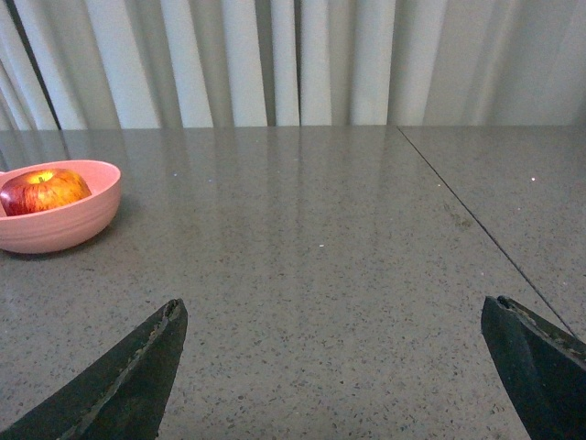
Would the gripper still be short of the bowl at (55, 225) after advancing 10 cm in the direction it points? Yes.
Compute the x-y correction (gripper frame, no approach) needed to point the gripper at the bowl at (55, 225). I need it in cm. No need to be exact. left: 21 and down: 8
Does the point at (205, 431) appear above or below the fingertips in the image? Below.
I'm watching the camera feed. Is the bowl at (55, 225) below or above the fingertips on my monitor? Above.
